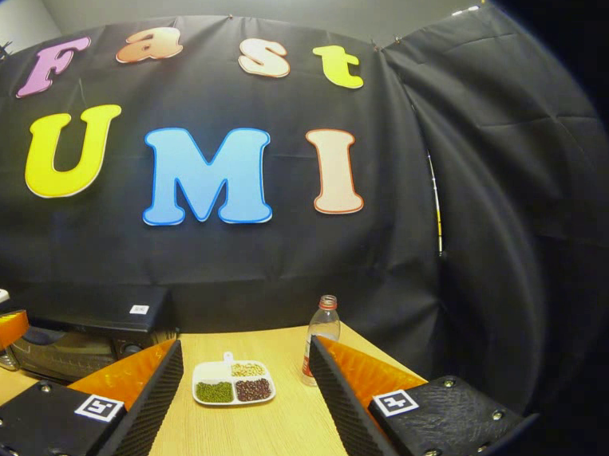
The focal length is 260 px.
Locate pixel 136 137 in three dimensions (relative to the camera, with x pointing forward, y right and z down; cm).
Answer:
(54.5, -43.8, -29.2)

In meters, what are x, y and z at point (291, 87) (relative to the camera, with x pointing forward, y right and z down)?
(0.734, -0.012, -0.527)

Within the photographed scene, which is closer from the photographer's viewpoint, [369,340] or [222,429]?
[222,429]

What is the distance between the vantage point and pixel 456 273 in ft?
2.61

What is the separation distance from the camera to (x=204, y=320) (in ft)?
2.01

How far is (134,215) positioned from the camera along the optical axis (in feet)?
1.80

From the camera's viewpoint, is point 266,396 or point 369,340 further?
point 369,340

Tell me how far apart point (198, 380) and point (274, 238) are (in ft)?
1.46

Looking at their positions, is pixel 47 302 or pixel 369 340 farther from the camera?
pixel 369 340

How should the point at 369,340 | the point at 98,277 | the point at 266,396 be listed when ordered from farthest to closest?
1. the point at 369,340
2. the point at 98,277
3. the point at 266,396

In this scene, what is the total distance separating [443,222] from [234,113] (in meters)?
0.81

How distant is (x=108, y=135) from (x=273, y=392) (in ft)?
2.69

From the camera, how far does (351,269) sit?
0.78 metres

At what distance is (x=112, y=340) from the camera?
0.867 feet

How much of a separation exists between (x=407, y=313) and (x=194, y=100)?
3.458ft

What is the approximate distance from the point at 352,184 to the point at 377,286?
0.38 meters

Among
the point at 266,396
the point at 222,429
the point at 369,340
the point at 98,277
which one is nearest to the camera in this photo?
the point at 222,429

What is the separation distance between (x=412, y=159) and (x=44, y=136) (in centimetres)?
125.4

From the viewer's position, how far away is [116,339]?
26.6 centimetres

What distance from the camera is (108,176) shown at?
518mm

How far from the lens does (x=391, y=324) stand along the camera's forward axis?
0.83 meters

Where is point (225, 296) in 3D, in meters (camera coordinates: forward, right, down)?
(0.633, -0.204, 0.207)

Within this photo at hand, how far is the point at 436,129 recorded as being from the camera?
828 mm
